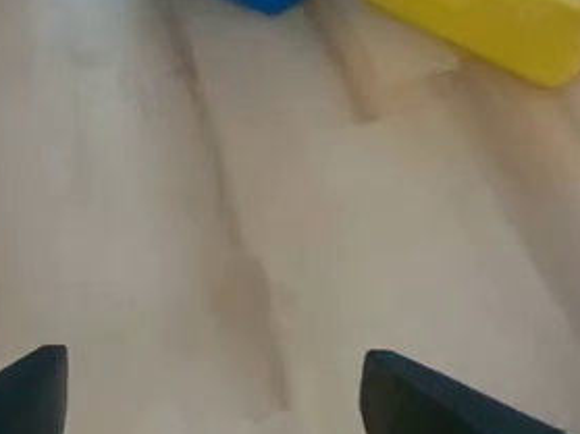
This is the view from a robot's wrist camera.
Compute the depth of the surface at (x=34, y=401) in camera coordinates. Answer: 80mm
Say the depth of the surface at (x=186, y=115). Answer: 363mm
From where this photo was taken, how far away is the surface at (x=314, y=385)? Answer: 263mm
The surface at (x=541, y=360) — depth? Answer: 270mm
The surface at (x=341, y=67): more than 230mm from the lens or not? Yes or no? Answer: yes
